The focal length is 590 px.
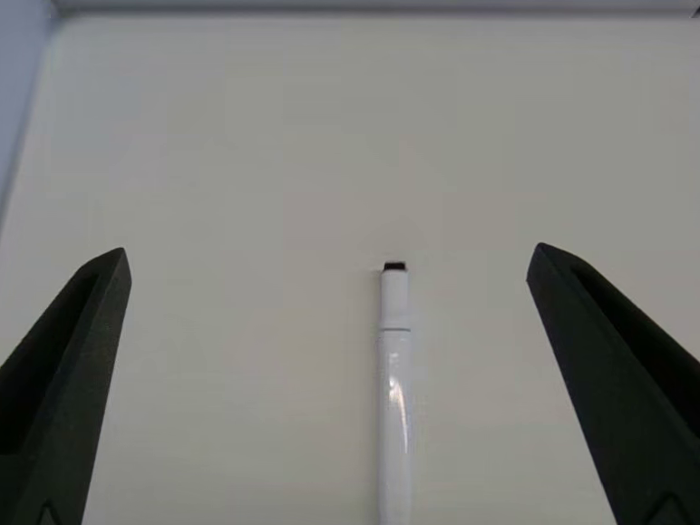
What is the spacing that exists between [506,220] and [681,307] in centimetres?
9.9

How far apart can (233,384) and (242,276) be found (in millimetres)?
61

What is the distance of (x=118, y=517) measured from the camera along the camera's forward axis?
0.282 m

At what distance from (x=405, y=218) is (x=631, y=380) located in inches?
10.05

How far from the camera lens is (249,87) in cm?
37.1

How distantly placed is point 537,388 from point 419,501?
83mm

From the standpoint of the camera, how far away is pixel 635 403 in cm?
8.7

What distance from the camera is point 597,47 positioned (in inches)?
14.93

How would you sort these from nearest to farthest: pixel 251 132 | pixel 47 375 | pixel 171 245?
pixel 47 375 < pixel 171 245 < pixel 251 132

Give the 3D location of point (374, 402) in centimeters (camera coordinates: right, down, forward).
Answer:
(1.2, 7.3, 30.3)

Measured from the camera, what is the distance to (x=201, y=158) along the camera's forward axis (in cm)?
35.4

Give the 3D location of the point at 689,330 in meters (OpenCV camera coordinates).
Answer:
(0.173, 0.036, 0.316)

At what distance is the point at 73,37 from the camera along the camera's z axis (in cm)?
38.7

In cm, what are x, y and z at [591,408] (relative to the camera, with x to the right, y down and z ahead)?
(3.9, 2.4, 9.9)

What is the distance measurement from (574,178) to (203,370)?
0.770 ft

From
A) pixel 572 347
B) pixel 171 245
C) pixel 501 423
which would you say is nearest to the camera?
pixel 572 347

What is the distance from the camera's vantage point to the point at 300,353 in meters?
0.312

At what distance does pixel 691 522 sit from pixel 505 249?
264 mm

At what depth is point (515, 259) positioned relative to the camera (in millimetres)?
331

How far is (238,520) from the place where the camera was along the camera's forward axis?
0.282 metres

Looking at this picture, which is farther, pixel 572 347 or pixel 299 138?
pixel 299 138

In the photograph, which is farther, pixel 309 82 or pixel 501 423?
pixel 309 82

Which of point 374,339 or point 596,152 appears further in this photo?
point 596,152
